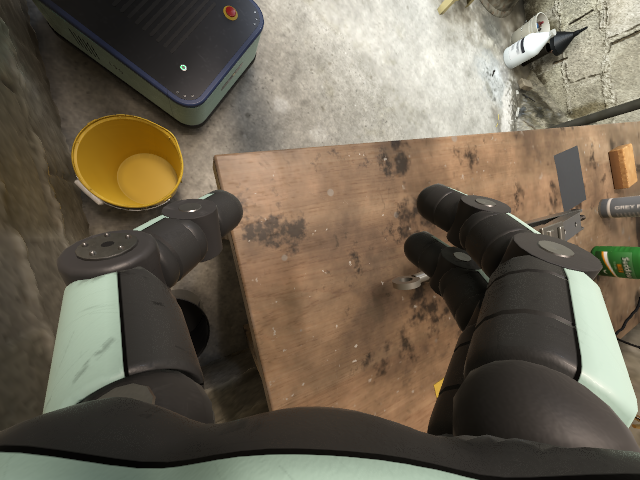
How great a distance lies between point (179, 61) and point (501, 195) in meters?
1.002

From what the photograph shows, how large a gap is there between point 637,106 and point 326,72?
1.611 m

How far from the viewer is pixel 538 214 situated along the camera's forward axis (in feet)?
1.874

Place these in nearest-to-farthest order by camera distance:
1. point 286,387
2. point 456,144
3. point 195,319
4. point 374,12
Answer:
point 286,387, point 456,144, point 195,319, point 374,12

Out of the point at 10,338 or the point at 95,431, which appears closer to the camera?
the point at 95,431

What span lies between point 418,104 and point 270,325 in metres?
1.708

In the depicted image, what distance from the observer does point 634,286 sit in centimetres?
78.6

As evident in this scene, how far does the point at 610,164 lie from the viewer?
70.9 cm

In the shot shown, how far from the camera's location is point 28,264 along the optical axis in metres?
0.578

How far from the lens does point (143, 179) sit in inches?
39.50

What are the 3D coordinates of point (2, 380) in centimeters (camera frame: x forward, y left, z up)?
(45.3, 56.1, -24.8)

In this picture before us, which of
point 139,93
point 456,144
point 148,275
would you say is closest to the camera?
point 148,275

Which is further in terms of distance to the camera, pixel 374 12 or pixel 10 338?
pixel 374 12

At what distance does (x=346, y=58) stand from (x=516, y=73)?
1543 mm

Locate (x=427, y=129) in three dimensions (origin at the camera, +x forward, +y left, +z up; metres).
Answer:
(1.613, -0.677, 0.696)

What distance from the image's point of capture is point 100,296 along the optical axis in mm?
67

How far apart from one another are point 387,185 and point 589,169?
0.657m

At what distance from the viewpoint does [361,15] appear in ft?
4.620

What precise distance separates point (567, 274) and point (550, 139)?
0.736 m

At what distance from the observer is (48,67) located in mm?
891

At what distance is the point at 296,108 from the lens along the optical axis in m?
1.260

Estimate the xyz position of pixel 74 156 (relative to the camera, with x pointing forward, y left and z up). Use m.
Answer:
(0.728, 0.698, 0.237)

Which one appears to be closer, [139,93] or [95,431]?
[95,431]
